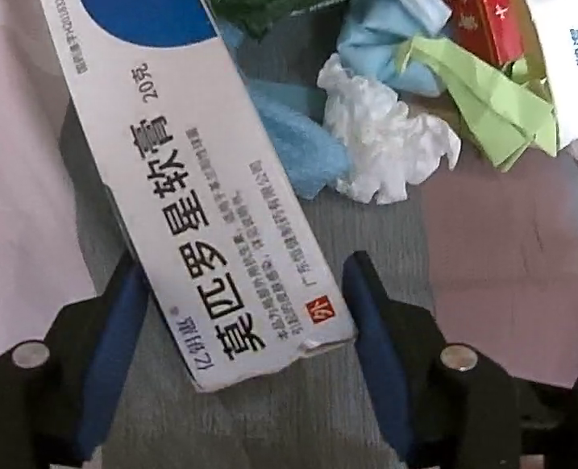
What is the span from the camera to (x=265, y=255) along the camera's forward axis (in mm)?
113

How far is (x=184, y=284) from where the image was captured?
0.112 m

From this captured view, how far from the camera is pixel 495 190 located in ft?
0.753

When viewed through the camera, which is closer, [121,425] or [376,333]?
[376,333]

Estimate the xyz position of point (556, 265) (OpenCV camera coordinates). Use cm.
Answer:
(13.4, 2.1, 22.4)

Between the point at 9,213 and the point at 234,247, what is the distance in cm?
10.4

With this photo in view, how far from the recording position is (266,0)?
18.5 centimetres

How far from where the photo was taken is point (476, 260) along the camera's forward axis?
212 millimetres

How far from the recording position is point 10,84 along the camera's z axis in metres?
0.178

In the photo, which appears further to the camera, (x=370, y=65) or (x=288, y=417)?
(x=370, y=65)

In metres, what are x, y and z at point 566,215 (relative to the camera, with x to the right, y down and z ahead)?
(0.149, -0.004, 0.238)

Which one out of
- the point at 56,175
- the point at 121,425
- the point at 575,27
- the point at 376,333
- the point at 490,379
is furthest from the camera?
the point at 575,27

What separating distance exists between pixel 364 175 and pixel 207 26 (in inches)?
3.84

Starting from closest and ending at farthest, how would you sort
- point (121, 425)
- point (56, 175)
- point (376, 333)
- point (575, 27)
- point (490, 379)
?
point (490, 379) < point (376, 333) < point (121, 425) < point (56, 175) < point (575, 27)

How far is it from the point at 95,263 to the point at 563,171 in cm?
24.2

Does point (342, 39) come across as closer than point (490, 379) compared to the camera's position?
No

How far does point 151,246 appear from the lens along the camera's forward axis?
0.112 metres

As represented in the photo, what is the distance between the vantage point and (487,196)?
0.744 ft

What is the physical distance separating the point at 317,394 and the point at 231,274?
0.082 metres

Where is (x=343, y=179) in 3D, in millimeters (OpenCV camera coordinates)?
(21, -21, 194)

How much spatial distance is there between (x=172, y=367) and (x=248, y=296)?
0.067 meters

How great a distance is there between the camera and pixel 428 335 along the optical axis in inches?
3.66

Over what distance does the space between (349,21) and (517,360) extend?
0.171 metres
